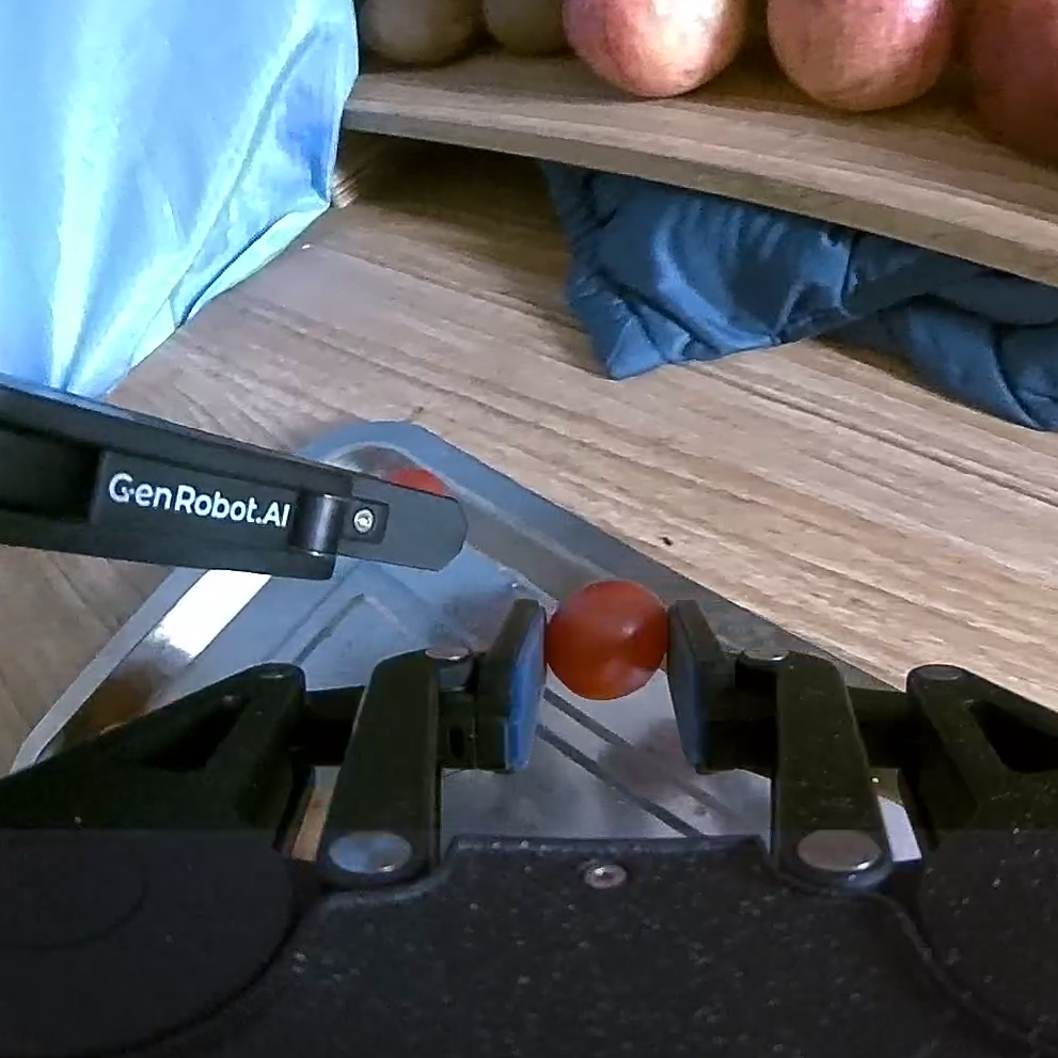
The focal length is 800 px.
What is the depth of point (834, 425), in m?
0.250
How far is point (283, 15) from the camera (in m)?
0.292
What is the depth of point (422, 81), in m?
0.335
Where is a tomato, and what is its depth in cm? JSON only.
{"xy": [605, 640], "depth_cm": 13.5}
